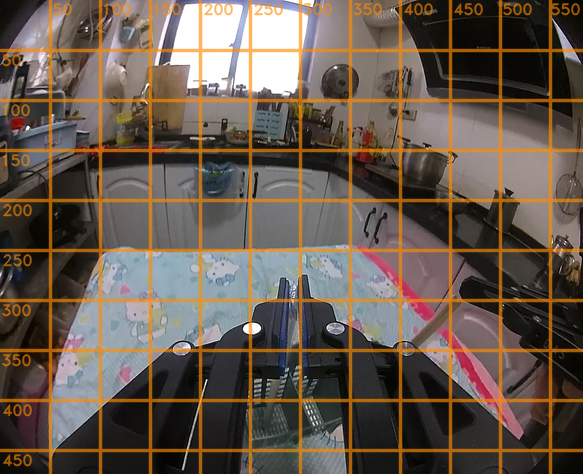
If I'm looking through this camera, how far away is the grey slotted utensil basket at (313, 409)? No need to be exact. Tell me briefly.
Around 24 centimetres.
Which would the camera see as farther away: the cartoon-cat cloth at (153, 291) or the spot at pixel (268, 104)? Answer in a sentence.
The spot at pixel (268, 104) lies farther out.
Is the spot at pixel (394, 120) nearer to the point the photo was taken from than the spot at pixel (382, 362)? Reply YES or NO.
NO.
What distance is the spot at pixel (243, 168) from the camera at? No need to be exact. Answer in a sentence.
The camera is 100 centimetres from the spot at pixel (243, 168).
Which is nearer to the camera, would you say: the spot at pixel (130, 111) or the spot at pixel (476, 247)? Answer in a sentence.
The spot at pixel (476, 247) is closest.
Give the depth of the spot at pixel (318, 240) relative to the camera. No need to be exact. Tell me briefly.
130 centimetres or so.
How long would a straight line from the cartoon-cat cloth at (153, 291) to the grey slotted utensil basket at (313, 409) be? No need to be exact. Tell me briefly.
Close to 37 centimetres.
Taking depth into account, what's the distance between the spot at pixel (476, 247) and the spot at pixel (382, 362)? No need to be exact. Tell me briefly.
Straight line: 56 centimetres.
